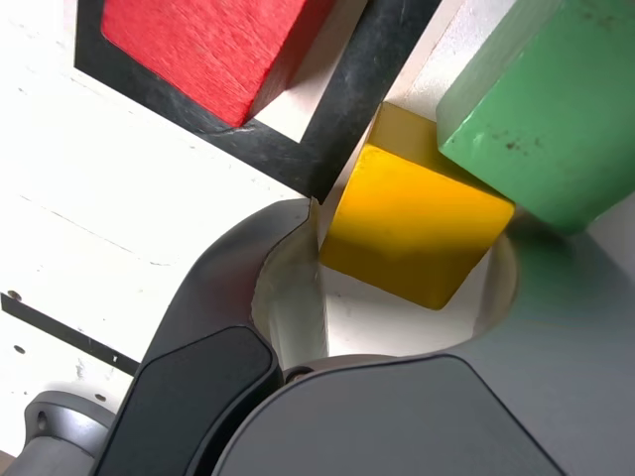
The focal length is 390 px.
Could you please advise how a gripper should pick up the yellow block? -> Grip it gently by opposite sides.
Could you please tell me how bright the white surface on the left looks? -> Very bright, almost overexposed.
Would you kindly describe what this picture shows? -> A close-up view past dark gripper parts shows red, yellow and green blocks on a white surface with black markings.
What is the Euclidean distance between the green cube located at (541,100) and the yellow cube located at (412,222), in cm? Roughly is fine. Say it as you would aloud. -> four centimetres
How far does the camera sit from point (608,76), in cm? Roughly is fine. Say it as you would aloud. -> seven centimetres
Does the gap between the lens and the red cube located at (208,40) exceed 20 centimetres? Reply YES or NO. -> NO
